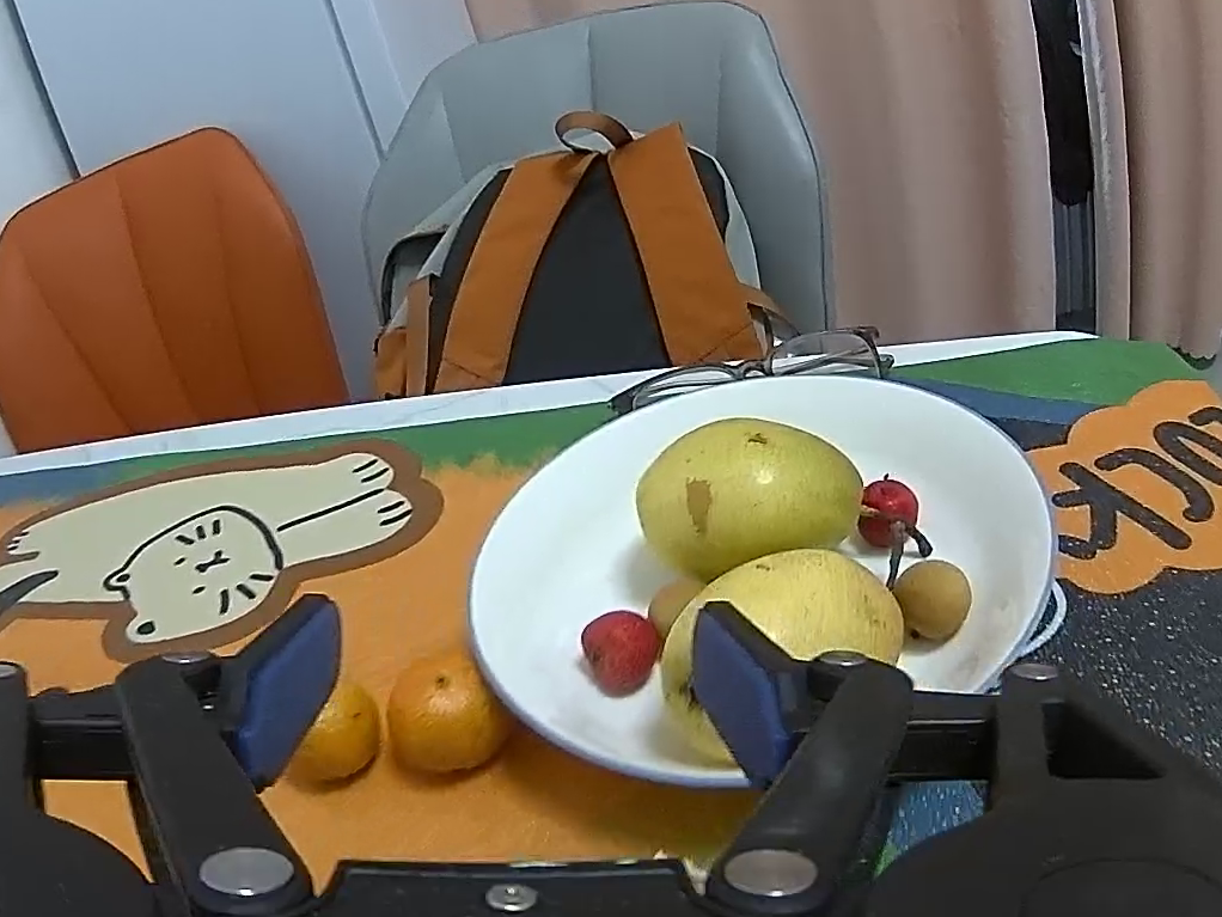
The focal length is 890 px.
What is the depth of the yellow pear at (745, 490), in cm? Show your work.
Physical size ≈ 7.7 cm
Edge pixels: (640, 520), (850, 462)
Size in the image = √((850 − 640)² + (520 − 462)²) = 218 px
Distance from the camera = focal length × physical size / size in the image = 890 × 7.7 / 218 = 31.4 cm
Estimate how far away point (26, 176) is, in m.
1.134
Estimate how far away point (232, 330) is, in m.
1.111
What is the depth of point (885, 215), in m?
1.422
